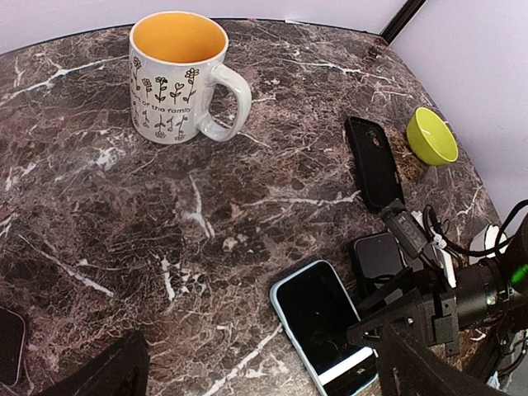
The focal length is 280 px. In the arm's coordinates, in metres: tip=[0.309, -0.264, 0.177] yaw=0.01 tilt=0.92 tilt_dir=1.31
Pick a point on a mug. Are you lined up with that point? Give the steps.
Mug: pixel (178, 49)
Where the gripper would land if lowered vertically: (201, 336)
Error right in the picture ≈ -0.059 m
Error up in the picture ≈ 0.260 m
Picture right, in the arm's axes = (cos(yaw), sin(yaw)) = (cos(0.01), sin(0.01)) = (1.000, 0.010)
Picture up, in the arm's axes = (-sin(yaw), cos(yaw)) = (-0.010, 1.000)
Move = error right · picture right + error up · picture up = -0.059 · (1.000, 0.010) + 0.260 · (-0.010, 1.000) = (-0.062, 0.259) m
Target = tip + move = (0.309, -0.264) + (-0.062, 0.259) = (0.247, -0.005) m
Length of the move = √((-0.062)² + 0.259²) = 0.266 m
Lined up (within 0.02 m)? 0.266 ≥ 0.02, so no
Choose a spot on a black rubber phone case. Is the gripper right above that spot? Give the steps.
Black rubber phone case: pixel (378, 179)
Where the gripper would land if lowered vertically: (201, 336)
Error right in the picture ≈ 0.233 m
Error up in the picture ≈ 0.200 m
Picture right, in the arm's axes = (cos(yaw), sin(yaw)) = (cos(0.01), sin(0.01)) = (1.000, 0.010)
Picture up, in the arm's axes = (-sin(yaw), cos(yaw)) = (-0.010, 1.000)
Move = error right · picture right + error up · picture up = 0.233 · (1.000, 0.010) + 0.200 · (-0.010, 1.000) = (0.231, 0.202) m
Target = tip + move = (0.309, -0.264) + (0.231, 0.202) = (0.540, -0.062) m
Length of the move = √(0.231² + 0.202²) = 0.307 m
Lined up (within 0.02 m)? 0.307 ≥ 0.02, so no
